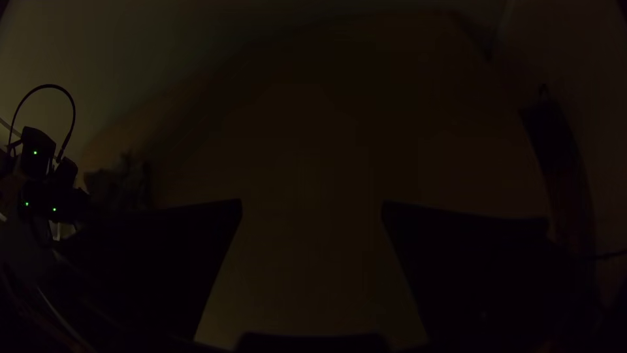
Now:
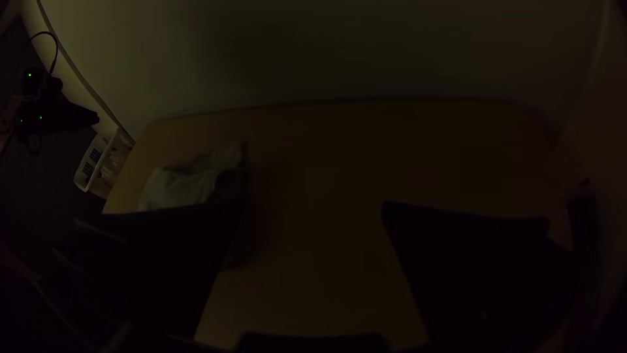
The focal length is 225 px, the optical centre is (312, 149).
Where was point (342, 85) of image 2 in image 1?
[218, 46]
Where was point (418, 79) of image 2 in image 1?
[292, 13]
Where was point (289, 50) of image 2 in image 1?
[157, 33]
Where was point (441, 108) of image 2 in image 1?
[324, 34]
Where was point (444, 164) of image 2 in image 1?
[328, 92]
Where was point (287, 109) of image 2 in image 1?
[175, 89]
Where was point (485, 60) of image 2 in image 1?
out of view
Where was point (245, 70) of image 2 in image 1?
[131, 67]
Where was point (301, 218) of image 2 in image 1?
[192, 193]
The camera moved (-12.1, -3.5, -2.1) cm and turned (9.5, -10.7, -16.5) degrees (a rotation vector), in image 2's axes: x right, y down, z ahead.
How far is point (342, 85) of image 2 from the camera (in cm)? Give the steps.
In image 1: (218, 46)
Lens distortion: too large to triangulate
Estimated depth ≈ 46.9 cm
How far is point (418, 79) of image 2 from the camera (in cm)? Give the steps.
In image 1: (292, 13)
Lens distortion: too large to triangulate
Estimated depth ≈ 40.9 cm
